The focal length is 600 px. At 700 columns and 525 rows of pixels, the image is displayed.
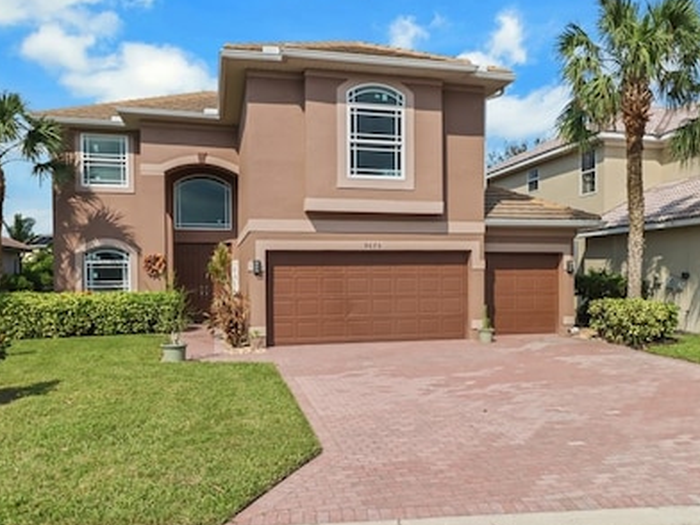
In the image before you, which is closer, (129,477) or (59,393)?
(129,477)

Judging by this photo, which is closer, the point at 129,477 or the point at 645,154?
the point at 129,477

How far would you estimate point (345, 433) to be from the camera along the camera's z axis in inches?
282

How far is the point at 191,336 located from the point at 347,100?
7.64 meters

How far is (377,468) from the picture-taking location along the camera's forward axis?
5833 millimetres

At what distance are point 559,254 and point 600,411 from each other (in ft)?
31.8

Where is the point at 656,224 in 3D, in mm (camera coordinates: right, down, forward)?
(9406, -1165, 18289)

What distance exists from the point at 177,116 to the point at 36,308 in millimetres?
7022

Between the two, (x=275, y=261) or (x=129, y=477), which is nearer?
(x=129, y=477)

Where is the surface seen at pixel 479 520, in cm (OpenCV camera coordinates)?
(102, 204, 460)

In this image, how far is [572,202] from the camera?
23.8m

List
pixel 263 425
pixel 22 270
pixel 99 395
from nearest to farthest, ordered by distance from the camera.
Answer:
pixel 263 425, pixel 99 395, pixel 22 270

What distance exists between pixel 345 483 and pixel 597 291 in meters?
15.8

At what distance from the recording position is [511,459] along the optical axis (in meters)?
6.07

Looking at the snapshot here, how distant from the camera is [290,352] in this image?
13.9m

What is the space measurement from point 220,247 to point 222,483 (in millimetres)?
11356

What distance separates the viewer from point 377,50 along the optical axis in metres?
15.6

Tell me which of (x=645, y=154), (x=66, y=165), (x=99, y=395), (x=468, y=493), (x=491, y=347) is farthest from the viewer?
(x=645, y=154)

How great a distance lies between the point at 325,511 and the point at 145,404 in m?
4.37

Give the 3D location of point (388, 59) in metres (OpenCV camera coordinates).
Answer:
(0.93, -4.77, 14.65)

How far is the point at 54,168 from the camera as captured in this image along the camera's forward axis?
1821 cm

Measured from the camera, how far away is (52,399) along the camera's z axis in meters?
8.69

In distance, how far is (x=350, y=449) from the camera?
652cm
